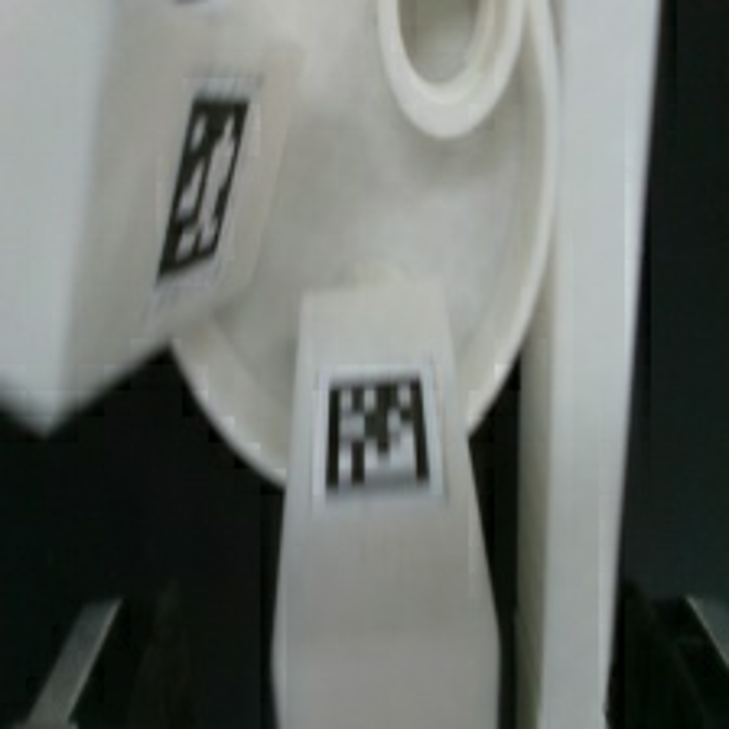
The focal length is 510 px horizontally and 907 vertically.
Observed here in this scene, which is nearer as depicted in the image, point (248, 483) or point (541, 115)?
point (541, 115)

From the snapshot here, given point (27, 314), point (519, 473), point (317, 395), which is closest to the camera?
point (27, 314)

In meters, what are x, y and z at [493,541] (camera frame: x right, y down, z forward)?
(0.042, 0.035, 0.176)

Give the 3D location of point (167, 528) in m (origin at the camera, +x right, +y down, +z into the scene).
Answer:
(-0.070, 0.033, 0.178)

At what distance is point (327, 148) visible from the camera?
0.468 ft

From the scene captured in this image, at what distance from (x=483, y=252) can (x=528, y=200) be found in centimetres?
1.8

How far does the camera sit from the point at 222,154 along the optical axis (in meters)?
0.100

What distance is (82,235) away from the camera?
0.065m

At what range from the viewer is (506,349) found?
132 millimetres

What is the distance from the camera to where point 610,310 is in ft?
0.420

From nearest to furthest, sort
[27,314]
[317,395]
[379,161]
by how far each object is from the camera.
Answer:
[27,314]
[317,395]
[379,161]

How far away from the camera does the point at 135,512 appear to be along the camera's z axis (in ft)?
0.579

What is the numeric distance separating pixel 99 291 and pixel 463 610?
0.060m

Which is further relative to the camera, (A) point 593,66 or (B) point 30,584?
(B) point 30,584

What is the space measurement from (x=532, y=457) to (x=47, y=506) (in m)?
0.161

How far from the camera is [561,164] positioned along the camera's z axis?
121mm

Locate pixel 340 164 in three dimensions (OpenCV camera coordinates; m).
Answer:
(-0.008, -0.031, 0.144)

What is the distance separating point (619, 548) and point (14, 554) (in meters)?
0.211

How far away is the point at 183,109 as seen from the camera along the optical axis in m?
0.081

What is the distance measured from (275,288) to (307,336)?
3.3 cm

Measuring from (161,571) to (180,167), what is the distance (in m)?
0.122

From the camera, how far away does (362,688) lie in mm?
82

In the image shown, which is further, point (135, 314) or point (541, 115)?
point (541, 115)
